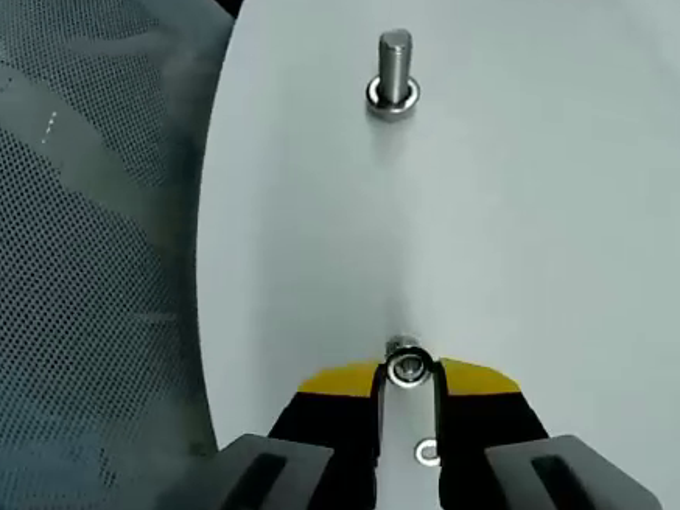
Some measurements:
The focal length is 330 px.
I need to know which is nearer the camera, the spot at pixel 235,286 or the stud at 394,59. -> The stud at 394,59.
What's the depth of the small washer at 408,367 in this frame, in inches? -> Around 5.0 in.
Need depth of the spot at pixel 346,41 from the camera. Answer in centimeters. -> Around 24.0 cm.
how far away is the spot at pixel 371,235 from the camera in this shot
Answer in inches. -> Around 8.1 in.
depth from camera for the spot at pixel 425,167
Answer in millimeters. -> Around 209 mm.
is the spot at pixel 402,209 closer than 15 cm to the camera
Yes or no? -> No.
